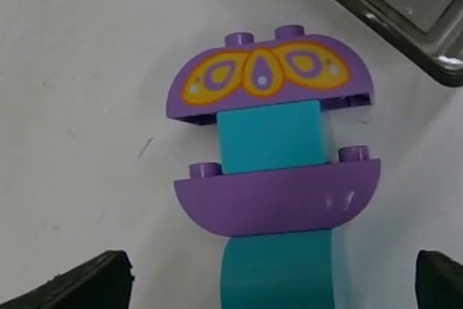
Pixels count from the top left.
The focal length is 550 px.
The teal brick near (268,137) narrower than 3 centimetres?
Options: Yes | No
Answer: Yes
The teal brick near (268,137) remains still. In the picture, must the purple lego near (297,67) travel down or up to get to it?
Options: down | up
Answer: down
